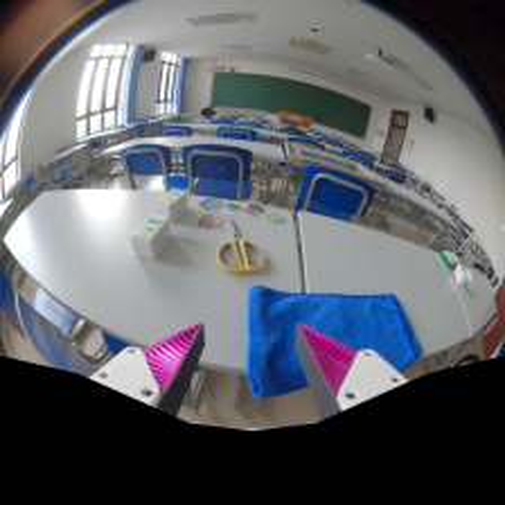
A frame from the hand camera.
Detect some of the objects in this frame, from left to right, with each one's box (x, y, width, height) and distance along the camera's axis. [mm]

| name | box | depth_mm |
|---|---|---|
| blue chair | [122, 144, 67, 45] | 938 |
| small white box | [131, 214, 40, 45] | 294 |
| small white box | [156, 192, 31, 29] | 381 |
| blue chair | [160, 126, 32, 12] | 1572 |
| blue chair | [183, 144, 69, 57] | 998 |
| colorful sticker | [201, 198, 22, 12] | 476 |
| green chalkboard | [212, 72, 160, 66] | 4825 |
| yellow scissors | [216, 219, 50, 54] | 364 |
| blue chair | [216, 126, 41, 16] | 1678 |
| blue towel | [248, 286, 174, 113] | 252 |
| colorful sticker | [264, 212, 22, 13] | 467 |
| blue chair | [295, 165, 81, 56] | 911 |
| blue chair | [340, 151, 34, 18] | 1665 |
| blue chair | [383, 169, 23, 16] | 1655 |

